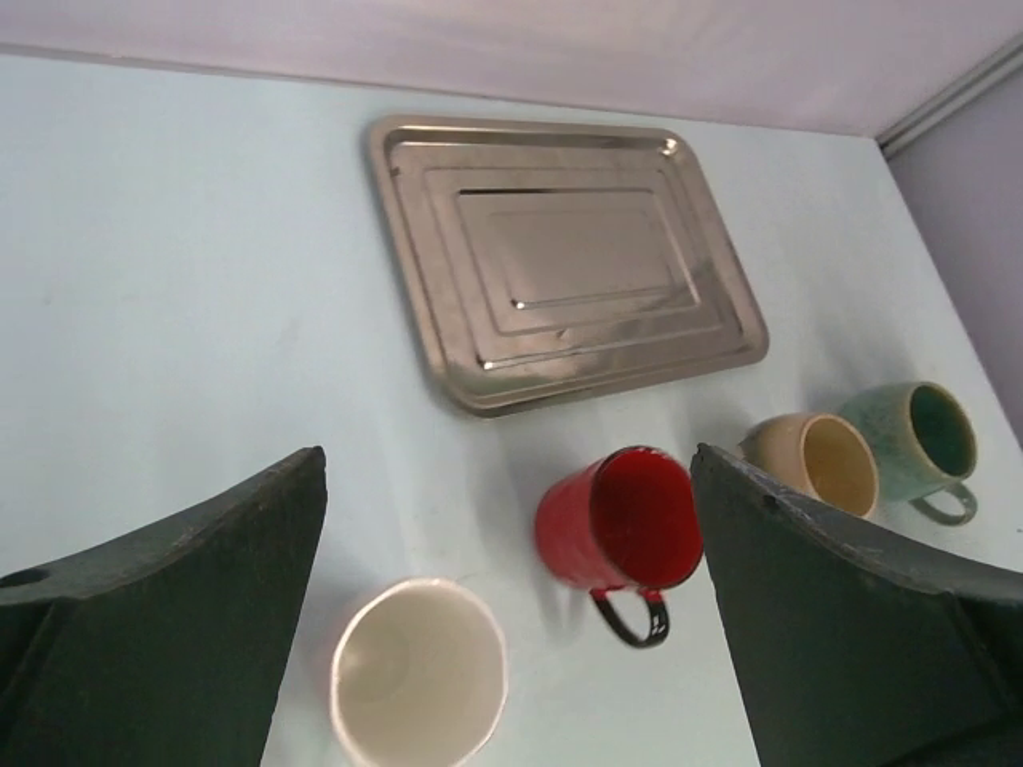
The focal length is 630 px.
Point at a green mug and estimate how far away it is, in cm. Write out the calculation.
Pixel: (939, 430)
Endpoints: (888, 385), (959, 524)
Apparent span = √((959 − 888)² + (524 − 385)²) = 156 px
True span ≈ 14.8 cm
Distance from the camera = focal length × true span / apparent span = 630 × 14.8 / 156 = 59.8 cm
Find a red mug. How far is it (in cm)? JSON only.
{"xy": [616, 528], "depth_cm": 46.1}
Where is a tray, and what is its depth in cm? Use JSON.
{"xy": [569, 264], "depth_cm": 53.8}
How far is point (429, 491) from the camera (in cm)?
42.1
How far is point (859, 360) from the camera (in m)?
0.667
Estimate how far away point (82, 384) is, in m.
0.354
